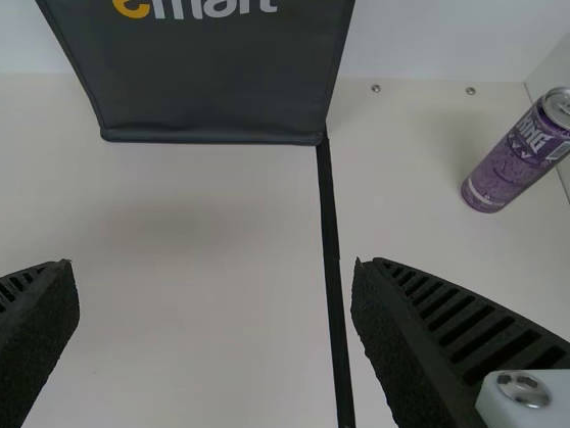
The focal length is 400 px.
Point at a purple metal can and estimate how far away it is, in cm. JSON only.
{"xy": [514, 163], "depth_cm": 41.8}
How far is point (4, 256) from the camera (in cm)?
46.7
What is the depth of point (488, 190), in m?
0.47
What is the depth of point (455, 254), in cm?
47.6
